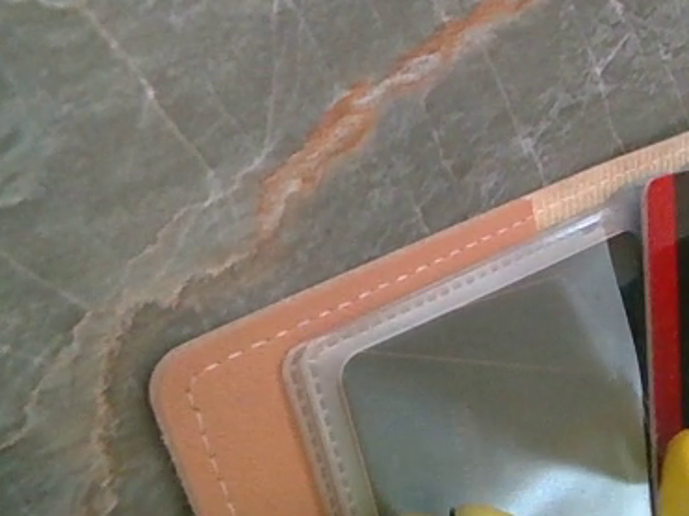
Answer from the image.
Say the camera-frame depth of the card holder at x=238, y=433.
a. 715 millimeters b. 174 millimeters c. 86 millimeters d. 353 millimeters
c. 86 millimeters

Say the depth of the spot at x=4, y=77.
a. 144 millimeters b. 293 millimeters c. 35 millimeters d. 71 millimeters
d. 71 millimeters

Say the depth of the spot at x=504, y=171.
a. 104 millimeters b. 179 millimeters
a. 104 millimeters

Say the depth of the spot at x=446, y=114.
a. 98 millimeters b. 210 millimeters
a. 98 millimeters

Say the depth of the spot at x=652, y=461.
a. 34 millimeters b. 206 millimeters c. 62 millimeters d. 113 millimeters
d. 113 millimeters

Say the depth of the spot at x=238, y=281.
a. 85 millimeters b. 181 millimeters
a. 85 millimeters

